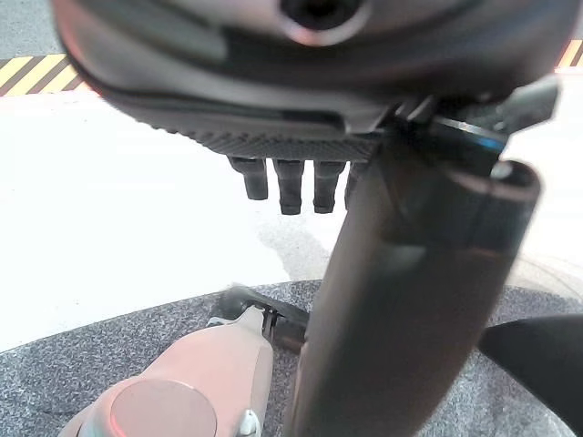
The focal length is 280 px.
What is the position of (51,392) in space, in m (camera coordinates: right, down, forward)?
(-0.396, 0.257, 0.423)

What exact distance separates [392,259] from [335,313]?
21 millimetres

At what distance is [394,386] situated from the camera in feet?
0.217

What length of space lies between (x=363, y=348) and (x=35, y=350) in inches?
23.31

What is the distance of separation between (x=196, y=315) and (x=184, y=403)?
31.4 centimetres

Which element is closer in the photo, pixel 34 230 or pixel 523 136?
pixel 34 230

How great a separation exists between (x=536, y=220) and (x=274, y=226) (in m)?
0.576

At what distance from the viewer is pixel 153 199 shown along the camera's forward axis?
1.586ft

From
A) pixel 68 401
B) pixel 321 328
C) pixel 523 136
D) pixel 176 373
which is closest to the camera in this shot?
pixel 321 328

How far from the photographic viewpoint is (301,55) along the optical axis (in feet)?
0.161

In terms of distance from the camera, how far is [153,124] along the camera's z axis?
0.226 ft

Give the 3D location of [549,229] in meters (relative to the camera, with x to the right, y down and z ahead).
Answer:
(0.541, 0.004, 0.614)

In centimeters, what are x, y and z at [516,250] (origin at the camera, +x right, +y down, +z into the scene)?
(3.9, 0.4, 5.1)

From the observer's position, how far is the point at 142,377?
0.181 m

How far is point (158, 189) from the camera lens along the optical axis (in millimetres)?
486

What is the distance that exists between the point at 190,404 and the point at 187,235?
0.347 metres

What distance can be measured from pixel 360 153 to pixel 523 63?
0.124 feet

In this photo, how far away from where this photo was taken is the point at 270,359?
0.936 ft

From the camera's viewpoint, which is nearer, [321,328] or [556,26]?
[556,26]

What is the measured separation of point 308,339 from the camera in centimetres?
8.4

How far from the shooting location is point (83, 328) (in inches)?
17.40

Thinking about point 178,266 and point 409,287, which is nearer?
point 409,287

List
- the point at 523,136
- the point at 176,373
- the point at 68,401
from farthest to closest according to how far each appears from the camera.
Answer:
the point at 523,136 → the point at 68,401 → the point at 176,373
